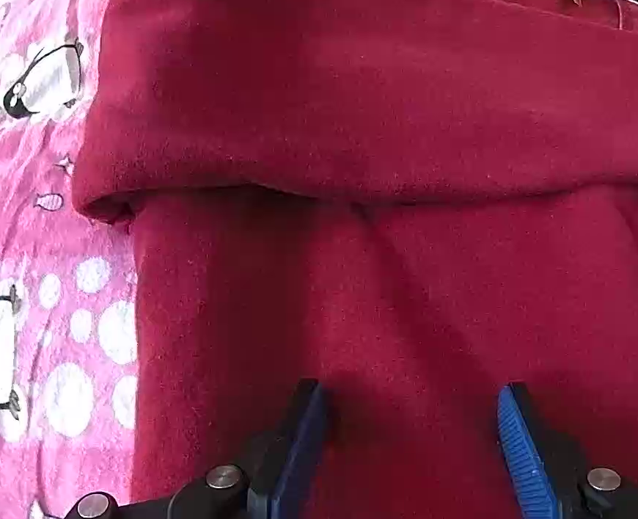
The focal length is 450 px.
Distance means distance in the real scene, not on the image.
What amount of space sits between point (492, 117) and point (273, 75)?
8.4cm

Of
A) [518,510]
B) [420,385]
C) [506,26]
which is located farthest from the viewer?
[506,26]

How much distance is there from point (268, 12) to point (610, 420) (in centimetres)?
18.2

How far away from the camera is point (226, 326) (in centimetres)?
12.3

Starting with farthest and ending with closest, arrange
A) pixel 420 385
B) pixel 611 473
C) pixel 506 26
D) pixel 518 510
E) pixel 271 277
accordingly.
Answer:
pixel 506 26 > pixel 271 277 > pixel 420 385 > pixel 518 510 > pixel 611 473

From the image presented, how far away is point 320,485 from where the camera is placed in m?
0.101

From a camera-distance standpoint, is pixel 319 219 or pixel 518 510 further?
pixel 319 219

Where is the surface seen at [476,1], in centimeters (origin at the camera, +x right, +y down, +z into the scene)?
(6.7, -12.3, 17.9)

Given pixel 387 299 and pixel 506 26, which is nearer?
pixel 387 299

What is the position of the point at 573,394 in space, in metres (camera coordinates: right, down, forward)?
(0.070, 0.038, 0.108)

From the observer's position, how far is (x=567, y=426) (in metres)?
0.103

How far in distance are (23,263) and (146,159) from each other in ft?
0.218

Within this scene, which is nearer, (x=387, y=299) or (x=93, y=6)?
(x=387, y=299)

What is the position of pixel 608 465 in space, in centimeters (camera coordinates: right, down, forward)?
(7.5, 5.5, 9.3)

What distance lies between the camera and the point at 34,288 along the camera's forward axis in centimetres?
14.1

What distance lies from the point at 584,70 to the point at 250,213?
0.159m

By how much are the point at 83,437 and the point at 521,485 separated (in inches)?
4.80

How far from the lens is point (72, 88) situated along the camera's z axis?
191 mm

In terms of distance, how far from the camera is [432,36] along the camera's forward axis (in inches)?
6.70

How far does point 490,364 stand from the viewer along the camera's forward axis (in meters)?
0.119

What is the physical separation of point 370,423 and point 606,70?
18.6 cm

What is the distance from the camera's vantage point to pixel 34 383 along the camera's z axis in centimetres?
12.4

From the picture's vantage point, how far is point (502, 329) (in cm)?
12.5
